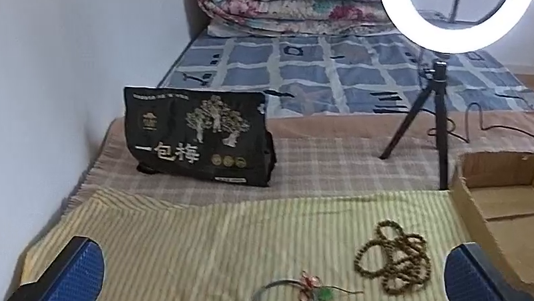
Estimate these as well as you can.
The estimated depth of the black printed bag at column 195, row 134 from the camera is 24.4in.
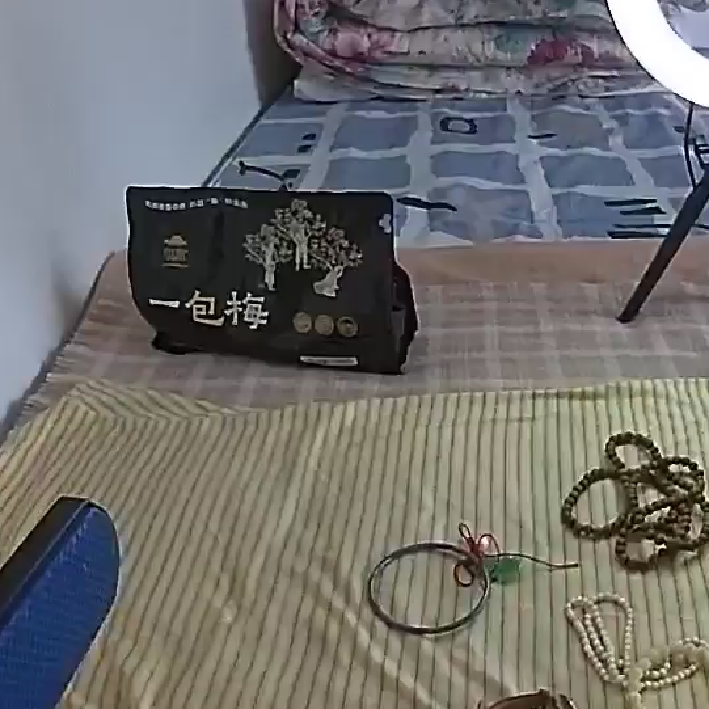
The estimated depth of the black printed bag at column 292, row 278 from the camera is 24.9in.
